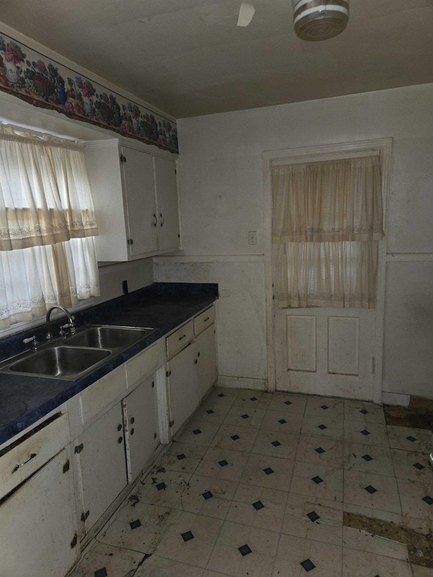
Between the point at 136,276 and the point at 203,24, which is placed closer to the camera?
the point at 203,24

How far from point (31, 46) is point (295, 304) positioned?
8.52 ft

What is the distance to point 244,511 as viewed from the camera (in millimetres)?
2213

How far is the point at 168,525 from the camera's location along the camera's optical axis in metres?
2.12

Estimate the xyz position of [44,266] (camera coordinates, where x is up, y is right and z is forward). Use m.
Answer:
(0.13, -1.02, 2.31)

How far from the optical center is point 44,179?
2.28 m

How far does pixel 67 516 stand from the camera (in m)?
1.78

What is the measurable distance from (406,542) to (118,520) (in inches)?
59.6

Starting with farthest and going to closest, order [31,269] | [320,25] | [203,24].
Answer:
[31,269]
[203,24]
[320,25]

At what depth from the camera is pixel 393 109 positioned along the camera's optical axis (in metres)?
2.98

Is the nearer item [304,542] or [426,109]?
[304,542]

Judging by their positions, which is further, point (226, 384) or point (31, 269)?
point (226, 384)

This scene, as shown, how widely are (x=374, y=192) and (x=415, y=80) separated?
0.81 meters

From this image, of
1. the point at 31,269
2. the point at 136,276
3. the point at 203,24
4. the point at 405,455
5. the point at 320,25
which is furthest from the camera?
the point at 136,276

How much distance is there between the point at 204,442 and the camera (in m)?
2.89

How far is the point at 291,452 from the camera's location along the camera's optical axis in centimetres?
274

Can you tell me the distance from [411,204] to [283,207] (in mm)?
992

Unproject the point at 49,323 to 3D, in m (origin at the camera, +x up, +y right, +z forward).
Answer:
(-0.21, -1.00, 2.32)

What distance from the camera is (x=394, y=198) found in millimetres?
3076

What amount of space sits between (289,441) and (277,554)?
995 millimetres

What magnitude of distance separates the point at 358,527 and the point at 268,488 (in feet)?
1.79

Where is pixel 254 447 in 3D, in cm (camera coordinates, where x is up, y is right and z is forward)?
(-115, 27, 281)

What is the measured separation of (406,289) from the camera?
3164mm
